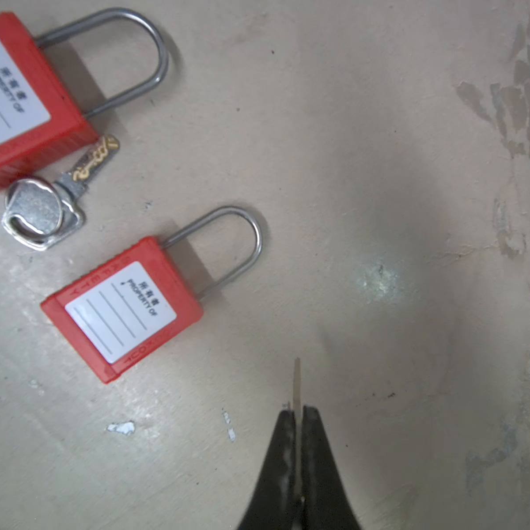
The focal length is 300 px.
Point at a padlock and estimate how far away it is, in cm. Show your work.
Pixel: (130, 304)
Edge pixels: (135, 244), (191, 324)
Span in pixels = sqrt((191 - 135)**2 + (324 - 244)**2) = 98 px
Physical span ~ 3.7 cm
Depth = focal length * physical span / span in pixels = 300 * 3.7 / 98 = 11.3 cm
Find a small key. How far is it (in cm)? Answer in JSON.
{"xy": [42, 217], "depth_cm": 12.0}
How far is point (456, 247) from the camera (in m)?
0.197
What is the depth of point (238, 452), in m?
0.159
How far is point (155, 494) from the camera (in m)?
0.147
